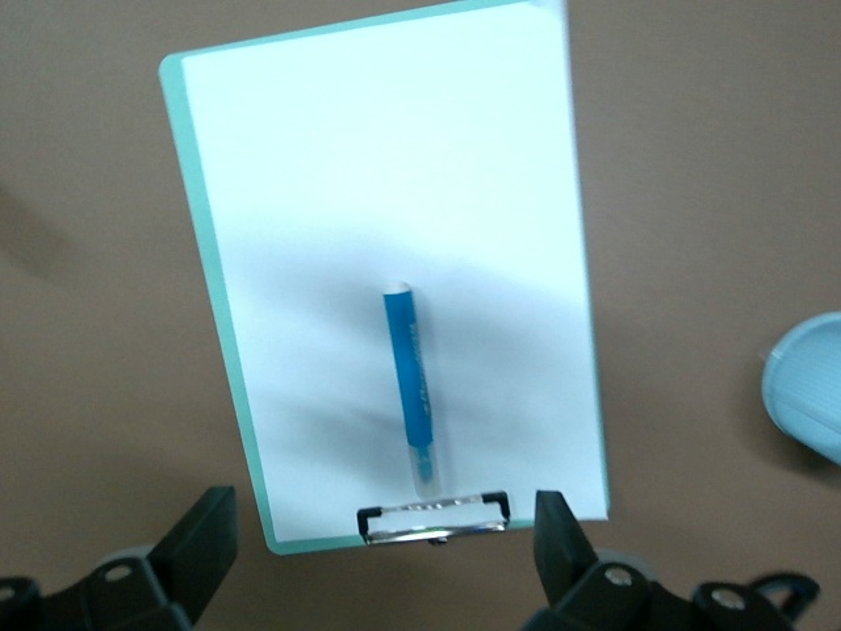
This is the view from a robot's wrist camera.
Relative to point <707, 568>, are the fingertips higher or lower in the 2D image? higher
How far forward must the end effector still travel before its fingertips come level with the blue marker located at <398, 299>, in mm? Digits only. 133
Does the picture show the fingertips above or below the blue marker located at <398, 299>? below
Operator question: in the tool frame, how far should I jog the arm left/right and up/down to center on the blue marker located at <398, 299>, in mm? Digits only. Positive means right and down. [-2, -55]
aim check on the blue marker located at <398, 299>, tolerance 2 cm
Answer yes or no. no
